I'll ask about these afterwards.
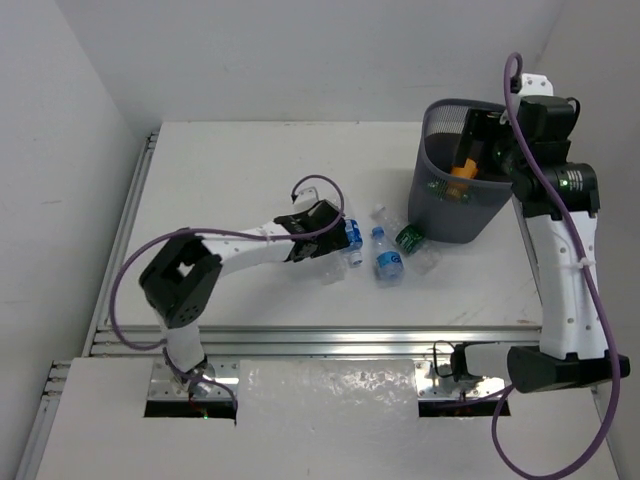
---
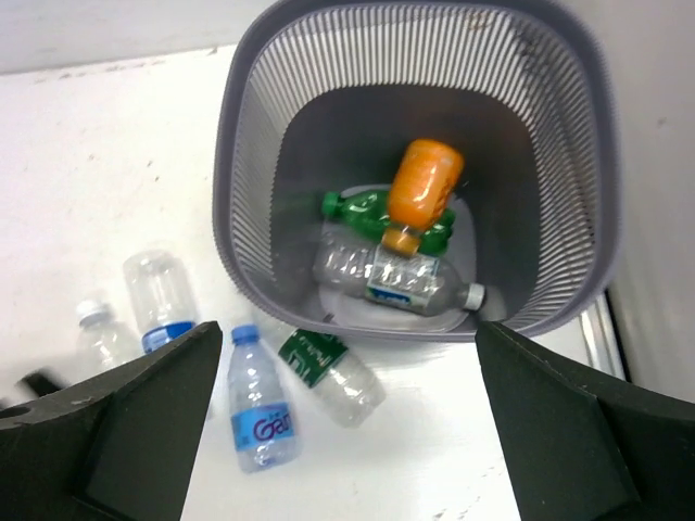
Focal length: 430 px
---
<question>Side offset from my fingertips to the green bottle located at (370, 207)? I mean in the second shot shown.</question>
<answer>Right: 2.6 centimetres</answer>
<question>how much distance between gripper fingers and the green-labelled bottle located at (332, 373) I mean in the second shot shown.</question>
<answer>Approximately 34.0 centimetres</answer>
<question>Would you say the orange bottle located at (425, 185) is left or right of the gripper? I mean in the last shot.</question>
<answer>Right</answer>
